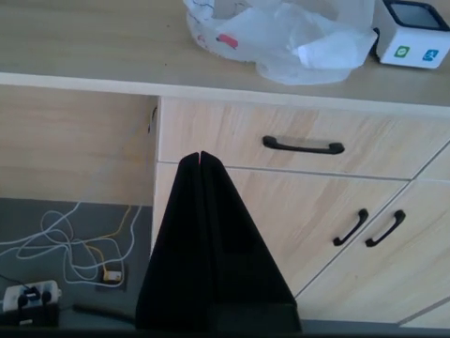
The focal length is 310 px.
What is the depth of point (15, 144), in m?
1.109
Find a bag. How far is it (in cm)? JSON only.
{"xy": [306, 38], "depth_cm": 32.3}
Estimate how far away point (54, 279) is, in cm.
115.7
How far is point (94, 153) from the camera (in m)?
1.147
